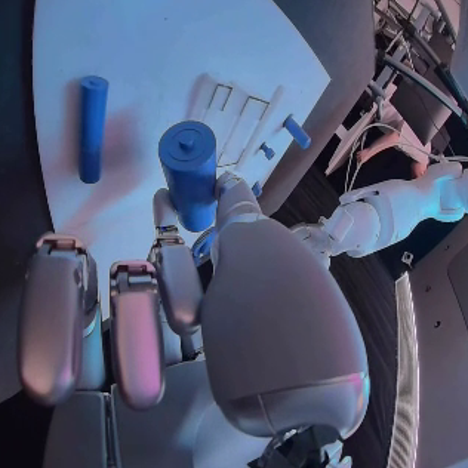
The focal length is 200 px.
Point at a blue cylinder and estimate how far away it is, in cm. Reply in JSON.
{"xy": [92, 91], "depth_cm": 7.2}
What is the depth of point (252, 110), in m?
0.17
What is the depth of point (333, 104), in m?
0.38
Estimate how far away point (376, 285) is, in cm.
187.7
